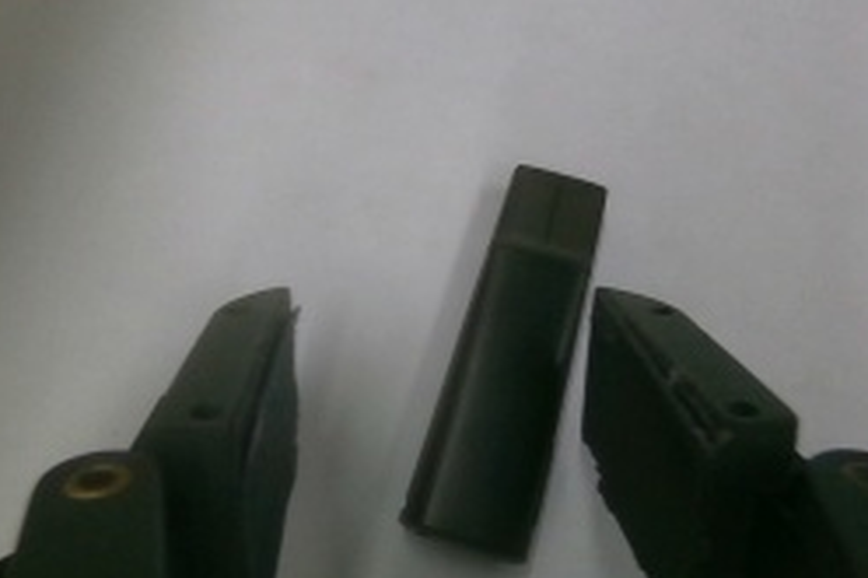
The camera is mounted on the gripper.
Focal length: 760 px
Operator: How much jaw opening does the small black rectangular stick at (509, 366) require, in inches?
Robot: 0.7 in
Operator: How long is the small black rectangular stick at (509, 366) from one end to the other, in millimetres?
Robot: 61 mm
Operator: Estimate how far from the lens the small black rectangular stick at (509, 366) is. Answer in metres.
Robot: 0.115 m
